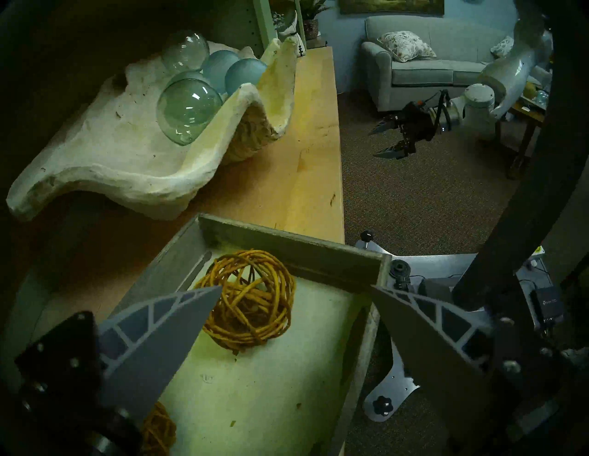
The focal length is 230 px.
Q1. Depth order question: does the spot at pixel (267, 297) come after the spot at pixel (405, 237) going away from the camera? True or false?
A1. false

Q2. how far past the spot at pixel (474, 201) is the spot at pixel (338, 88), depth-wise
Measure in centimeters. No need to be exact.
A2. 143

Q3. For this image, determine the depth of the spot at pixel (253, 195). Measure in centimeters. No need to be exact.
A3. 33

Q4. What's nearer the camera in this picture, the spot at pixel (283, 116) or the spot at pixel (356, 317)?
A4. spot at pixel (356, 317)

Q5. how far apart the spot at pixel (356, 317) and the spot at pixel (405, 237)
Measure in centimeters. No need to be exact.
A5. 111

